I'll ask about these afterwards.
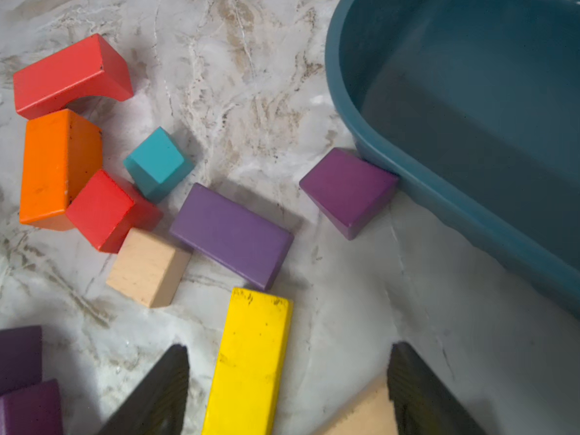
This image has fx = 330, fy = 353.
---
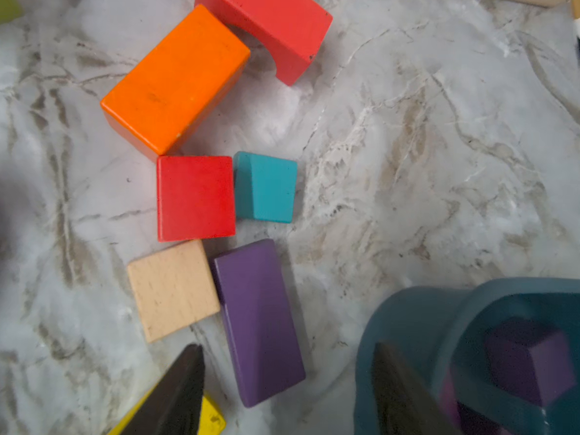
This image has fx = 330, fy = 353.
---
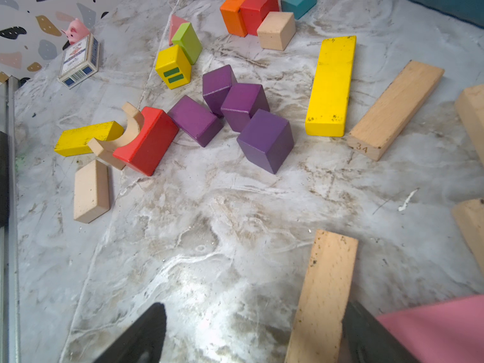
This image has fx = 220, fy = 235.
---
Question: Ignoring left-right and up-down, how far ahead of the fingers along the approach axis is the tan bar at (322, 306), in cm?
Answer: 1.7cm ahead.

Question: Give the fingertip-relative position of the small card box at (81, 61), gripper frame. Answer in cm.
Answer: 28.0cm left, 10.6cm up and 32.5cm forward to reach the small card box at (81, 61).

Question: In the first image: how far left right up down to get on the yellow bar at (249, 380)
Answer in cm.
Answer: Go 1.9cm left and 5.7cm down.

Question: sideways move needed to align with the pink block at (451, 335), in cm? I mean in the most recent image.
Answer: Approximately 8.9cm right.

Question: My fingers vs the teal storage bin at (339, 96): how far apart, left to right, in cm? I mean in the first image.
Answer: 1.7cm right, approximately.

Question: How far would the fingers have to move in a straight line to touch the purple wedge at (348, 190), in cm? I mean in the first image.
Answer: The fingertips are 7.3cm from the purple wedge at (348, 190).

